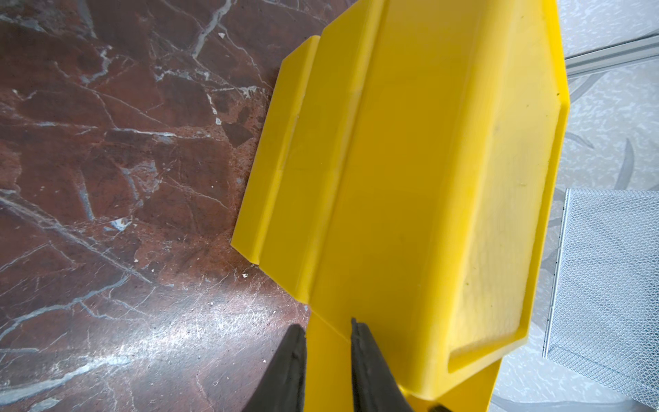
In the gripper's frame, the yellow plastic drawer housing at (x=394, y=210) sits relative to its pointing line, up or down, at 4.0 centimeters up.
Along the tool axis, the yellow plastic drawer housing at (x=394, y=210) sits beyond the tool tip by 2.7 centimeters.
The yellow plastic drawer housing at (x=394, y=210) lies to the gripper's right.
